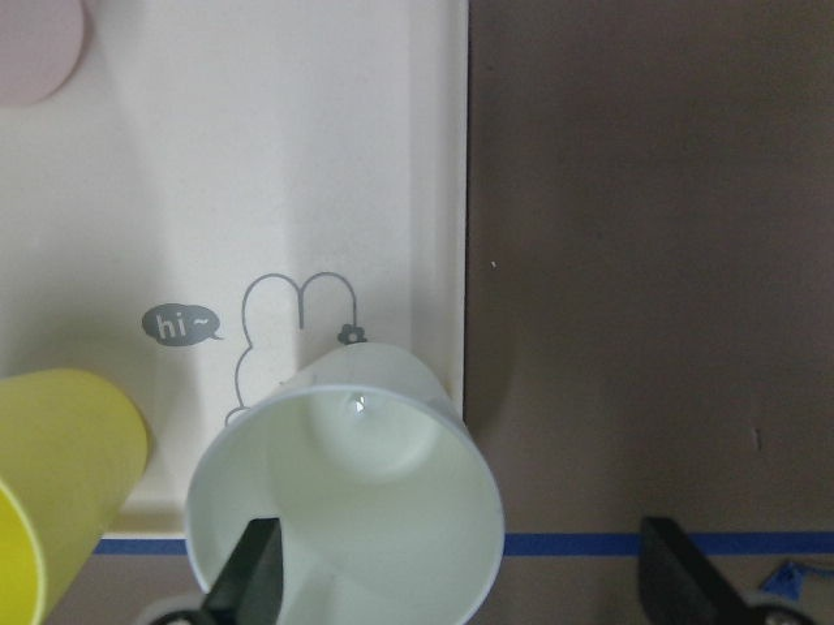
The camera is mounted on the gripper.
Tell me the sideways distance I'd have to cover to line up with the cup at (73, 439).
Should be 0.116 metres to the left.

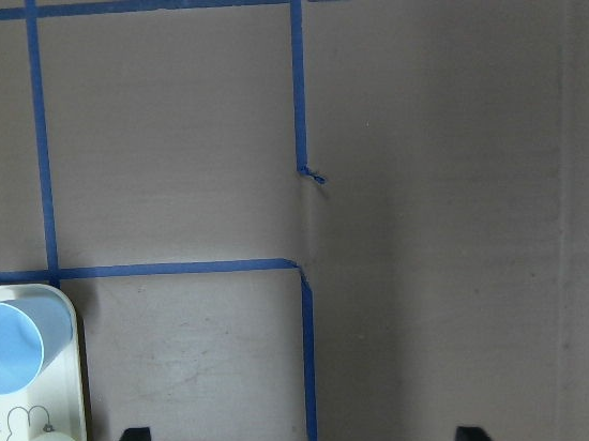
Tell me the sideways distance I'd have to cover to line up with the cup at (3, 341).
Should be 0.256 metres to the left.

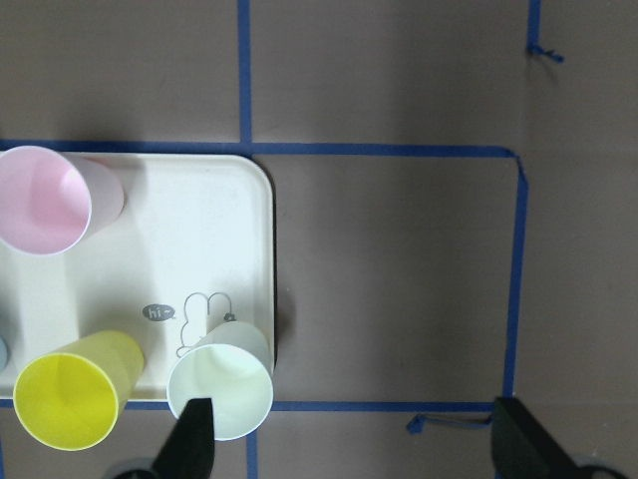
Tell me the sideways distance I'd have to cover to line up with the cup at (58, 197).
Should be 0.218 metres to the left.

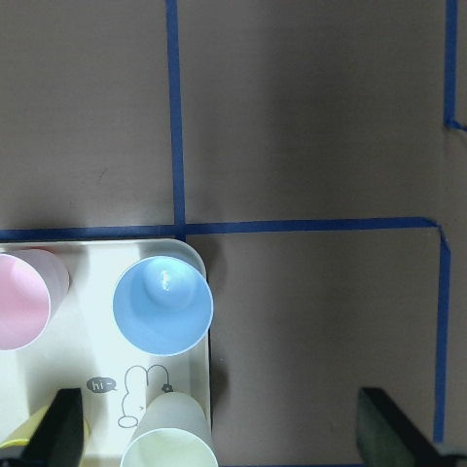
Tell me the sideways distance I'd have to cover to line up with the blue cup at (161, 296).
Should be 0.038 metres to the left.

